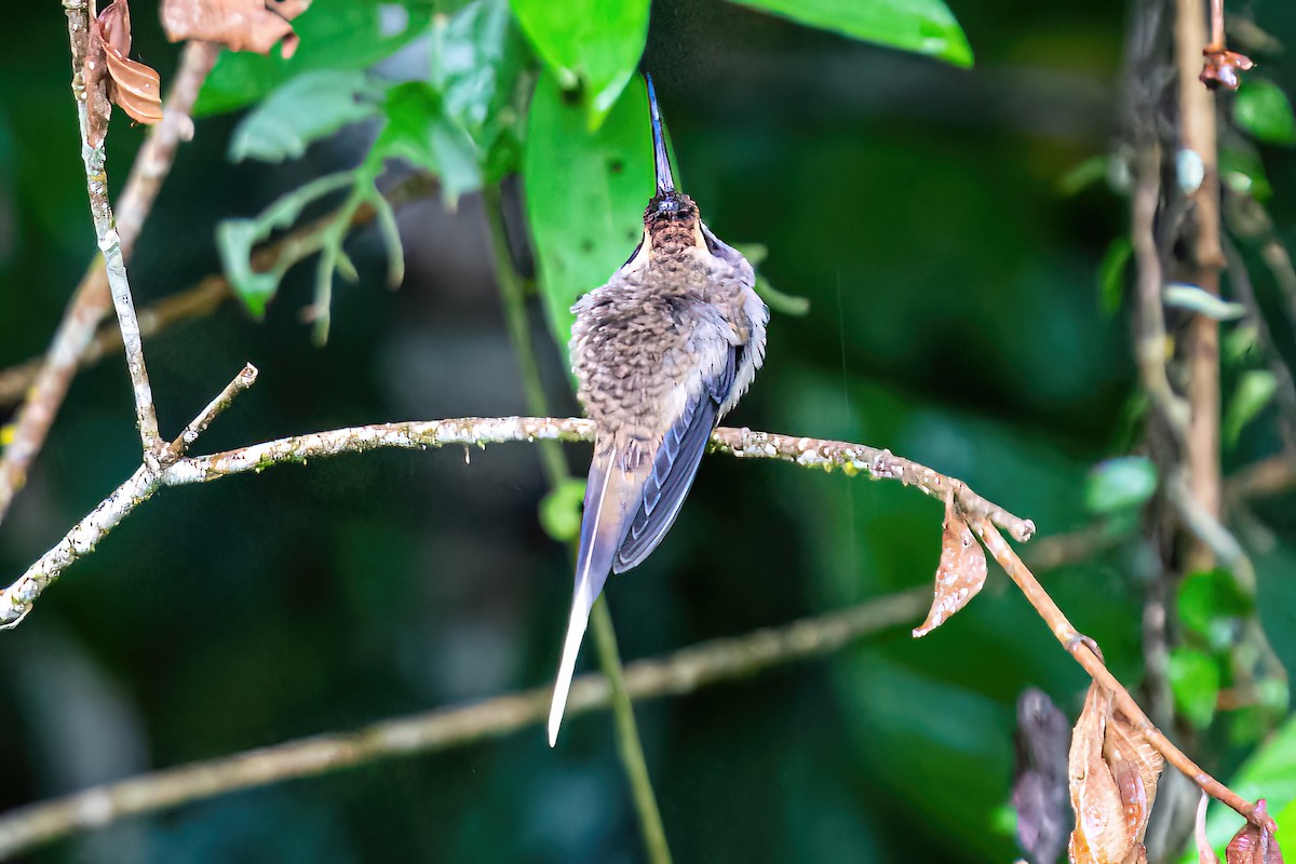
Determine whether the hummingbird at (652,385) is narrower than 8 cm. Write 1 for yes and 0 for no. 1
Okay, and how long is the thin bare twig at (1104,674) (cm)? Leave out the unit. 8.7
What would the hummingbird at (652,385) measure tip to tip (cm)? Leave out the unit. 14.8
